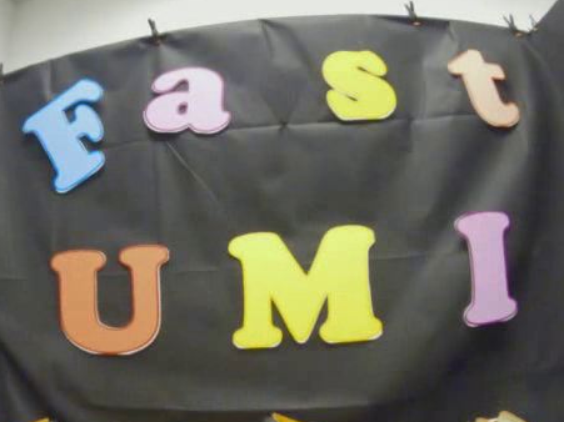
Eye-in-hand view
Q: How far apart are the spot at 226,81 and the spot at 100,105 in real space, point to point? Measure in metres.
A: approx. 0.371 m
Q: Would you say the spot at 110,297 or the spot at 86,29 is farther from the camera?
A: the spot at 86,29
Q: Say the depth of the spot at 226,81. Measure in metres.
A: approx. 1.073 m
